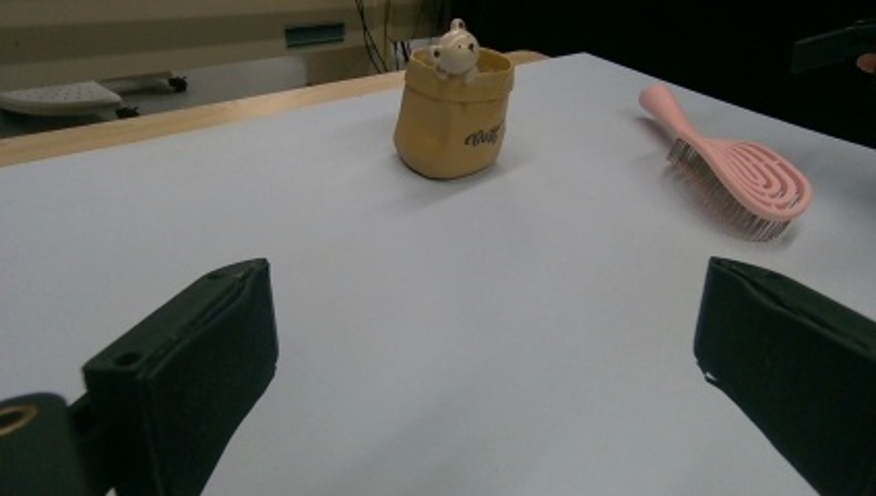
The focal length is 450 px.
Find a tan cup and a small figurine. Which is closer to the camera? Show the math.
Tan cup: at (451, 114), depth ≈ 30.2 cm
Small figurine: at (455, 52), depth ≈ 27.1 cm
Comparison: 27.1 < 30.2
Answer: small figurine
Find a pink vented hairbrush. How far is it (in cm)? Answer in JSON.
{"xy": [755, 191], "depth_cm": 30.9}
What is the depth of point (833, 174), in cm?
41.3
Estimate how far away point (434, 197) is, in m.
0.317
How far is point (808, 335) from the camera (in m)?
0.066
